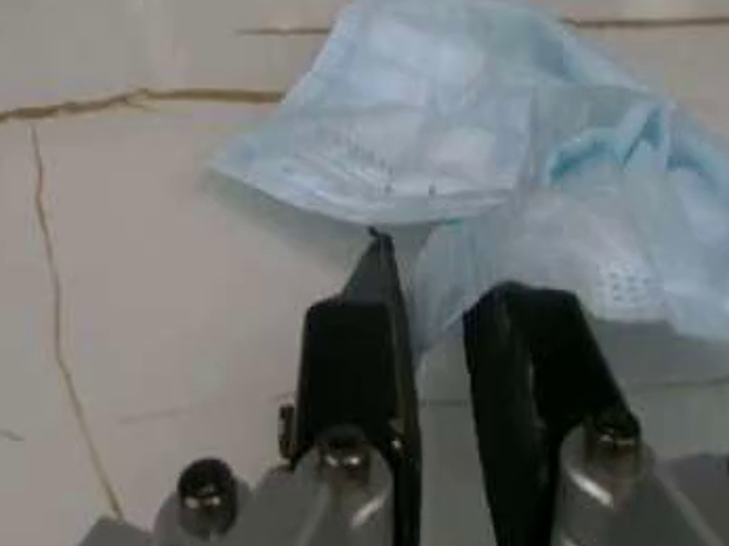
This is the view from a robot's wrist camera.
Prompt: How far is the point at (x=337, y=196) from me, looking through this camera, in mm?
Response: Roughly 158 millimeters.

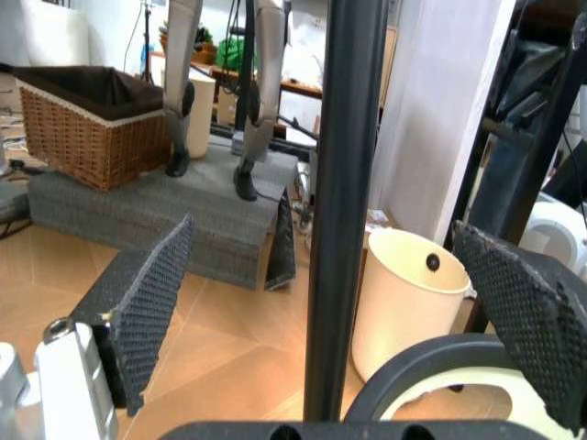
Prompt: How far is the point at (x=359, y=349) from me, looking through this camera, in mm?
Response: Roughly 699 millimeters.

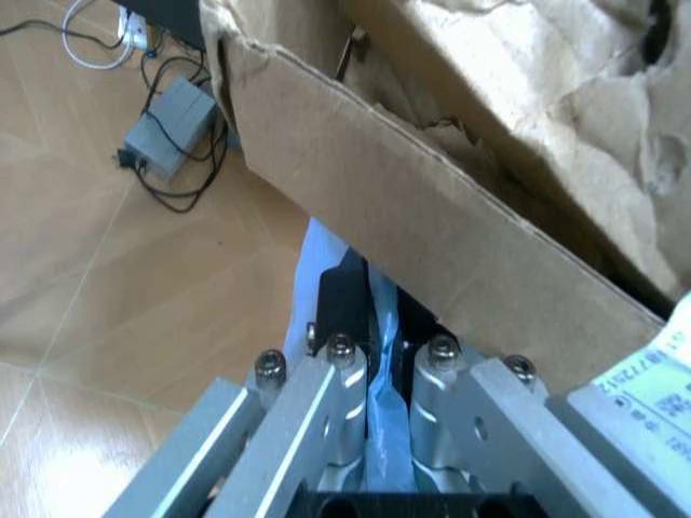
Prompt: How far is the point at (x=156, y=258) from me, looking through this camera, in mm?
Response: Roughly 874 millimeters.

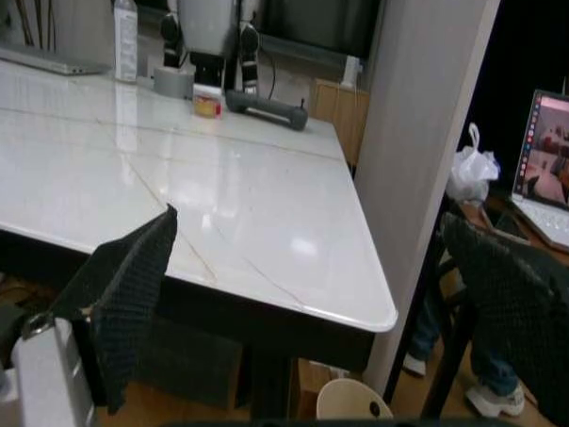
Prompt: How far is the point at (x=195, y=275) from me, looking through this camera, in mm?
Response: Roughly 234 millimeters.

